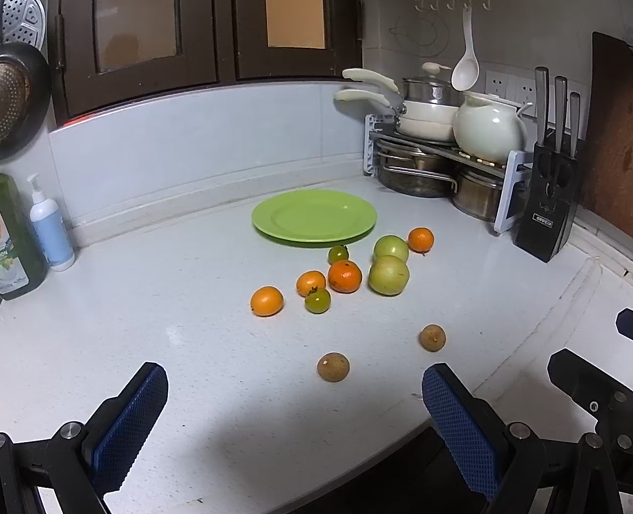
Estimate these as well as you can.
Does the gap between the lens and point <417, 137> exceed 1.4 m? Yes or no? no
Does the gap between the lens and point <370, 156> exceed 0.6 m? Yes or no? yes
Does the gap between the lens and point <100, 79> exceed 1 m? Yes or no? no
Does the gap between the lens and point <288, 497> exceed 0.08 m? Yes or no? yes
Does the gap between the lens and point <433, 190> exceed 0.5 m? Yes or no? yes
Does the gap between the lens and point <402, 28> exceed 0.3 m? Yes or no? yes
